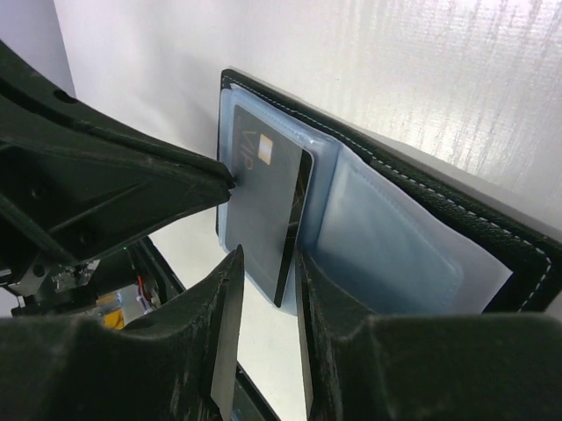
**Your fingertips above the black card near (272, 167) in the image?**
nope

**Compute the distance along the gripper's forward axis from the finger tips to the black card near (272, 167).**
around 2.6 centimetres

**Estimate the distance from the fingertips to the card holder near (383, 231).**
around 5.6 centimetres

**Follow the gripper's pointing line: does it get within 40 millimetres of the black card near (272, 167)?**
yep

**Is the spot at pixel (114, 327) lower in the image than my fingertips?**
yep

